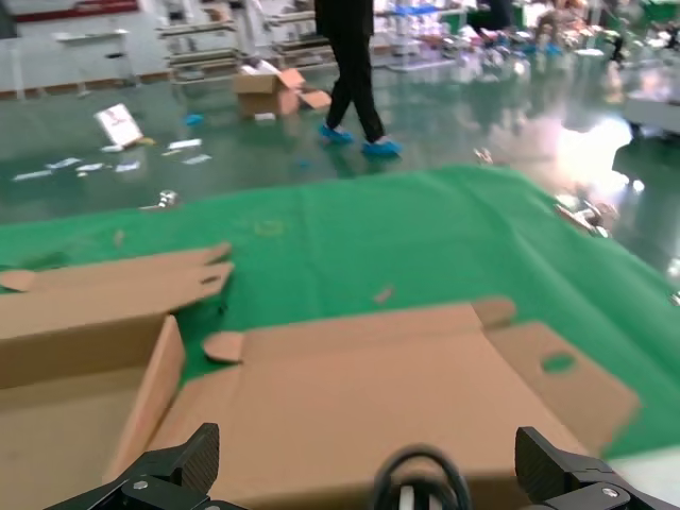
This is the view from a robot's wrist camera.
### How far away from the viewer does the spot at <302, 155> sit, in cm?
328.4 centimetres

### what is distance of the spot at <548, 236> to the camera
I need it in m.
0.541 metres

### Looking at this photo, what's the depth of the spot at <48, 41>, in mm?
5982 millimetres

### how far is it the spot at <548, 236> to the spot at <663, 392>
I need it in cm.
25.3 centimetres

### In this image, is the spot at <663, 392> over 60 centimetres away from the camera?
no

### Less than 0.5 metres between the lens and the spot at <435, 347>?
yes

